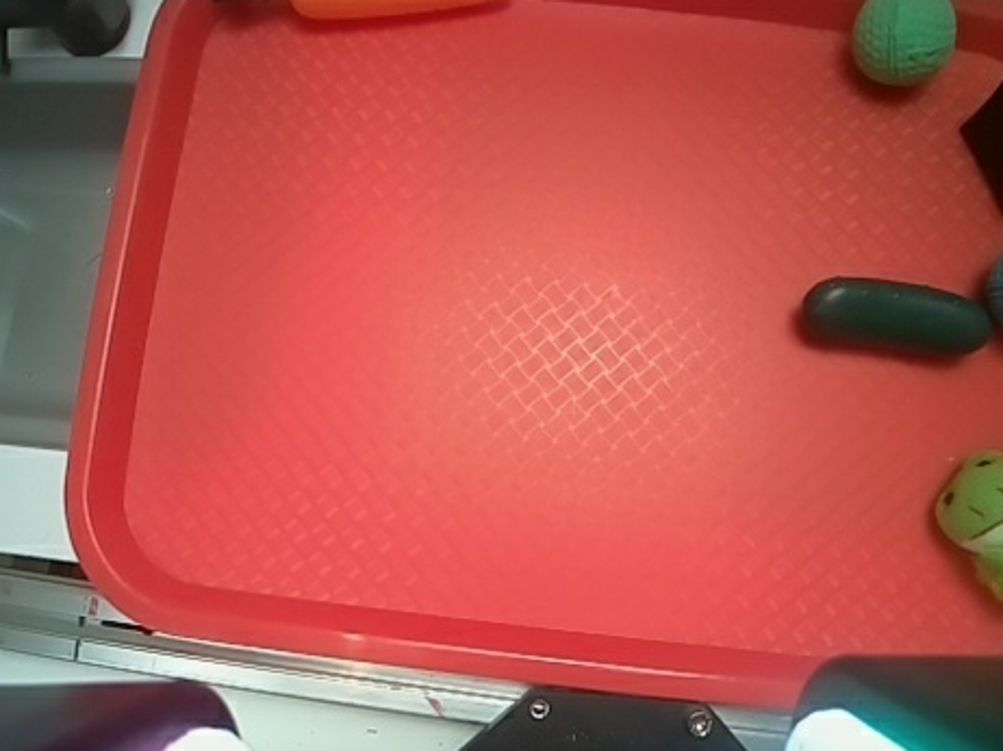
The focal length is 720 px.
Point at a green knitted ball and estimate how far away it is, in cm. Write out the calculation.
Location: (904, 33)
Edges: (852, 34), (956, 34)
Size in the image = 956 - 852 = 104 px
Physical size: about 4.0 cm
Distance from the camera = focal length * physical size / size in the image = 720 * 4.0 / 104 = 27.7 cm
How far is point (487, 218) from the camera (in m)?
0.301
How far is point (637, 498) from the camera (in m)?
0.288
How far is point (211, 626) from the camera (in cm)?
27.8
